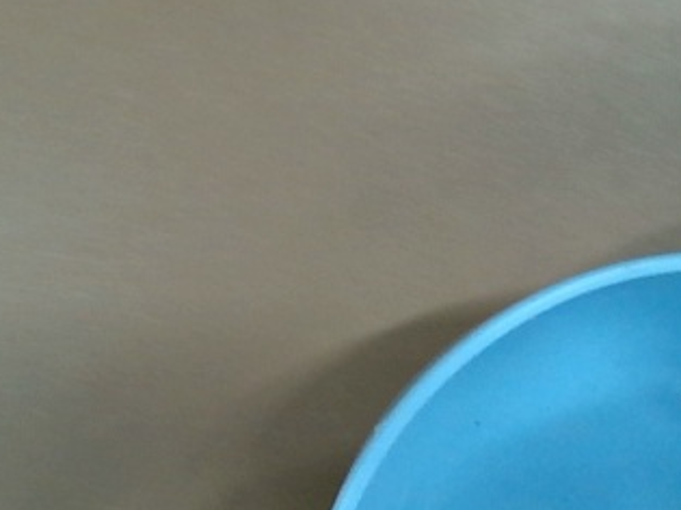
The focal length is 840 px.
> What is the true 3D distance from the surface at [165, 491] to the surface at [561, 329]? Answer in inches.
It's about 3.8 in.
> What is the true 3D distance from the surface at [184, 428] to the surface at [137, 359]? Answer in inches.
It's about 0.7 in.
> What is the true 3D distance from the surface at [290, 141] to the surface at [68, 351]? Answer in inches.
It's about 2.7 in.
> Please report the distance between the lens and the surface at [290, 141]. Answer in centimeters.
It's roughly 18.6 cm from the lens.
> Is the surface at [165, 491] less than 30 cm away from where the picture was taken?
yep
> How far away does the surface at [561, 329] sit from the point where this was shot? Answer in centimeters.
It's about 15.8 cm away.
